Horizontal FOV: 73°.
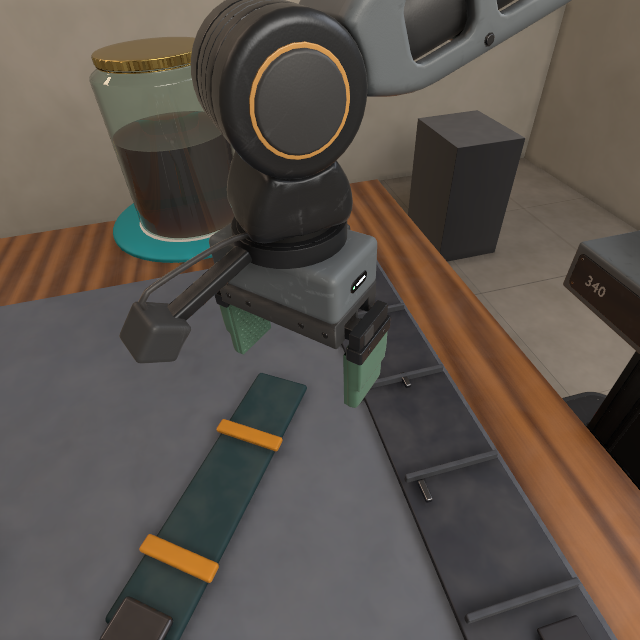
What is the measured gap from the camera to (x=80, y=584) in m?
0.433

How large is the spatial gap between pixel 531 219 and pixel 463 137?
0.806m

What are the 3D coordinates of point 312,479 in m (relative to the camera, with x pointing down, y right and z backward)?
(0.185, -0.009, -0.504)

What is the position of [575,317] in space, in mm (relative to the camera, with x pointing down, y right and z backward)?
(-10, 1037, -1766)

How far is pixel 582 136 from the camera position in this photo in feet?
7.977

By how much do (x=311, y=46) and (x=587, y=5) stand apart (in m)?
2.904

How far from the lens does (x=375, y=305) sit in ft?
0.926

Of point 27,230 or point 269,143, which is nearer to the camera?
point 269,143

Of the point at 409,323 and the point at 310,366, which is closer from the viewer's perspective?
the point at 310,366

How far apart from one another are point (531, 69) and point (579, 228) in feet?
3.412

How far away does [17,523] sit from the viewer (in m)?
0.481

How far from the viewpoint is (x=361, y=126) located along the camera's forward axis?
2.511 metres

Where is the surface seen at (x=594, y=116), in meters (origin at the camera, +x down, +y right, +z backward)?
(-1.090, 1.470, -2.330)

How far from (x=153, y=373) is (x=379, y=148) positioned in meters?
2.359

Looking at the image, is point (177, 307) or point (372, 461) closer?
point (177, 307)

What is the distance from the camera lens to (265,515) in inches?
18.73

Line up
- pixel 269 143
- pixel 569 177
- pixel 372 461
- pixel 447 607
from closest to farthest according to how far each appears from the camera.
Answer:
pixel 269 143 < pixel 447 607 < pixel 372 461 < pixel 569 177

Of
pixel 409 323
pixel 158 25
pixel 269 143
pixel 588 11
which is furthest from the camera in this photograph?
pixel 588 11

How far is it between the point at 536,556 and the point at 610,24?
2.690 metres

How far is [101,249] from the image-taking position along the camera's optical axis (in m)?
0.913

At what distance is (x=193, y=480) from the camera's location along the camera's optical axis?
499 mm

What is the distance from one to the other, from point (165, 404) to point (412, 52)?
521 millimetres

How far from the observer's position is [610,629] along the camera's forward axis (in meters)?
0.388
